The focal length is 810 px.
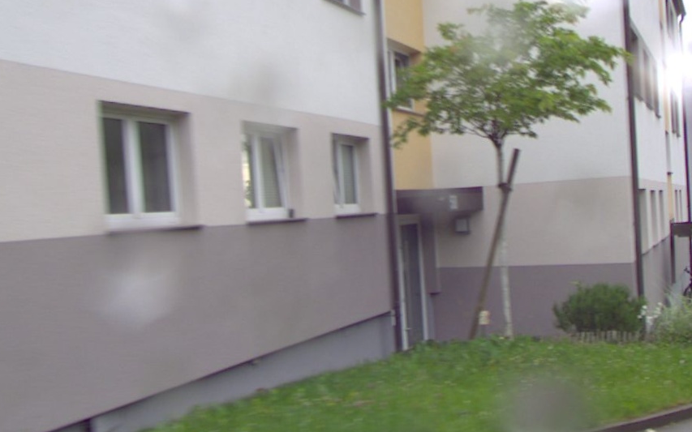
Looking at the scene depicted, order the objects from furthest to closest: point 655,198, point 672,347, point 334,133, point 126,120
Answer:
point 655,198, point 334,133, point 672,347, point 126,120

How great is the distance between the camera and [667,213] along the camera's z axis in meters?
19.0

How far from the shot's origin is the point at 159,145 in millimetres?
8139

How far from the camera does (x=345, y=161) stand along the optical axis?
11.6m

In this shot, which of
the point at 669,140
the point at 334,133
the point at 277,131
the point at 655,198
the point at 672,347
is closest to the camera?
the point at 672,347

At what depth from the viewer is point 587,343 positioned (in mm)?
9065

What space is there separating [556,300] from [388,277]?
3.17 metres

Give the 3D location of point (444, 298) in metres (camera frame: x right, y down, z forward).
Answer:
(1.71, 1.40, 14.10)

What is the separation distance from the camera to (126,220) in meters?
7.19

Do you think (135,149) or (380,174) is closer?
(135,149)

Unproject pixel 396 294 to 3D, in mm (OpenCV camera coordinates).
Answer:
(751, 1143, 12084)

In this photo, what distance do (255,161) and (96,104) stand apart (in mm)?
2727

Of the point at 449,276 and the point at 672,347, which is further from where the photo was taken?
the point at 449,276

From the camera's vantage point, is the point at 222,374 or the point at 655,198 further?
the point at 655,198

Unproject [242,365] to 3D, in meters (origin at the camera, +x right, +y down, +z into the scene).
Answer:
(-1.12, 1.56, 8.70)

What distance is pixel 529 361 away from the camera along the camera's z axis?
8147 millimetres

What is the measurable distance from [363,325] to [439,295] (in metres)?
3.06

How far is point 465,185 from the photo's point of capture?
45.2ft

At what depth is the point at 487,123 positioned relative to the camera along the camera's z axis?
9.68 m

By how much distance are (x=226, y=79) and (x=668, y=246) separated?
13247mm

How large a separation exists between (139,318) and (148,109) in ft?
6.27

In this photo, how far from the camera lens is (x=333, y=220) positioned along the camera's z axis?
10395 mm

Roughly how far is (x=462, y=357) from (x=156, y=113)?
3749 mm
